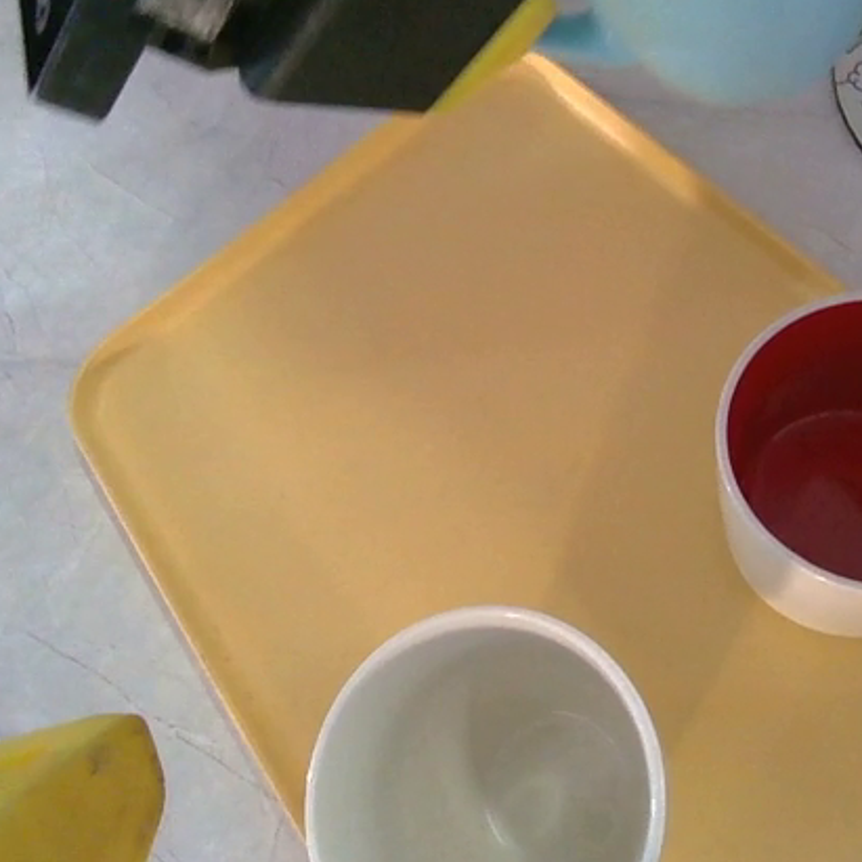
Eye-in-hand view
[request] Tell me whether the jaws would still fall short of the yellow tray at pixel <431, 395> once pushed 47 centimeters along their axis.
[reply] No
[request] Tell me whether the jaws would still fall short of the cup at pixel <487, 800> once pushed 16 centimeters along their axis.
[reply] No
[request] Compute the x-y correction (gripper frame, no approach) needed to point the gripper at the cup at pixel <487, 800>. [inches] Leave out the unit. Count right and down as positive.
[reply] [-1, 6]
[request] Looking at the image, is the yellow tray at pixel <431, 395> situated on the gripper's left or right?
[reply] left
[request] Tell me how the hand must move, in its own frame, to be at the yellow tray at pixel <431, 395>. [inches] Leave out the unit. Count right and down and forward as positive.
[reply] [-2, 2, 10]
